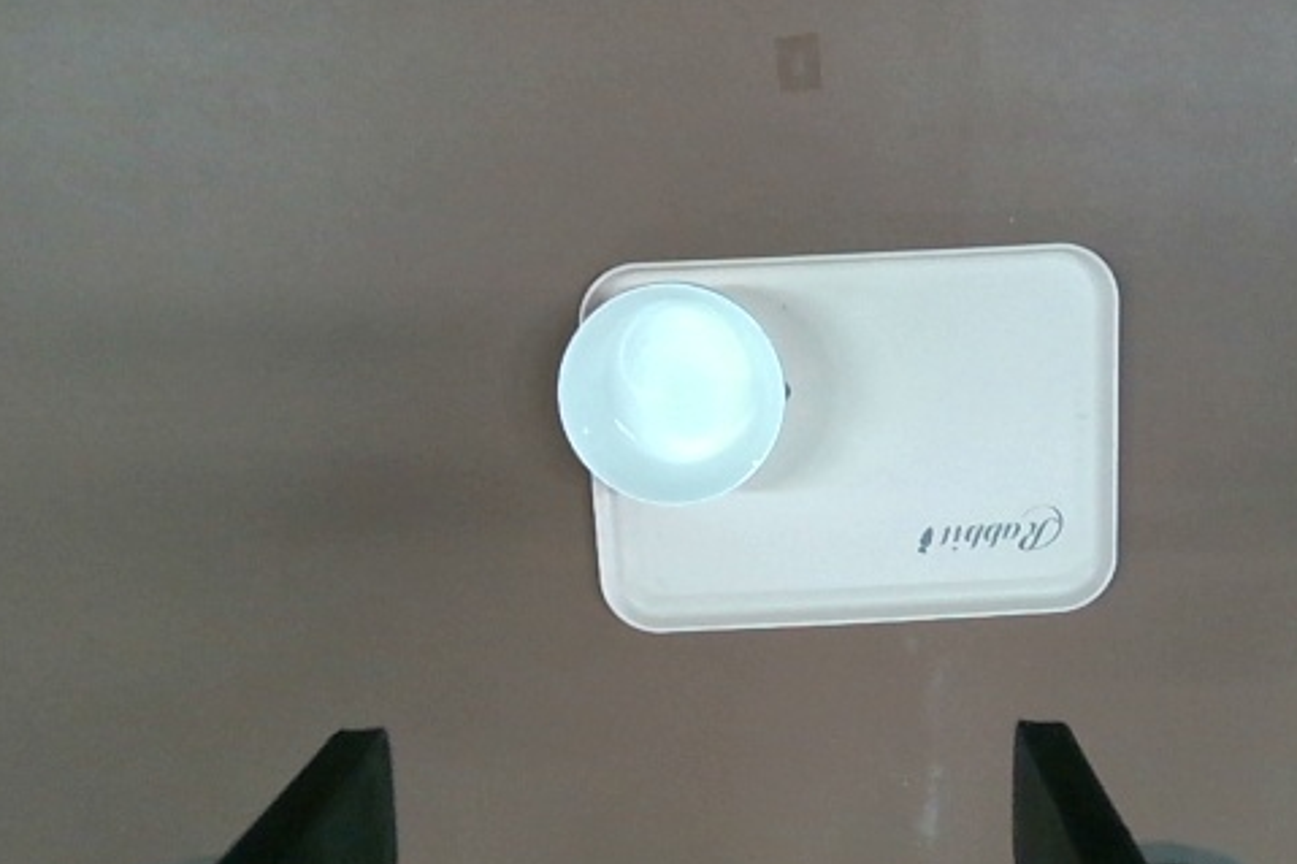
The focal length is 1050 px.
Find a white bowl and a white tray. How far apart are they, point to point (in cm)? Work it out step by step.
White bowl: pixel (672, 377), depth ≈ 58.9 cm
White tray: pixel (938, 478), depth ≈ 61.9 cm
Gap in the image plane ≈ 16.5 cm
Depth gap = 61.9 − 58.9 = 3.0 cm
Total distance = √(gap in the image plane² + depth gap²) = √(16.5² + 3.0²) = 16.8 cm
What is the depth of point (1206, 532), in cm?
62.8
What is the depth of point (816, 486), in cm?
61.9
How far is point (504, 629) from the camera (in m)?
0.632
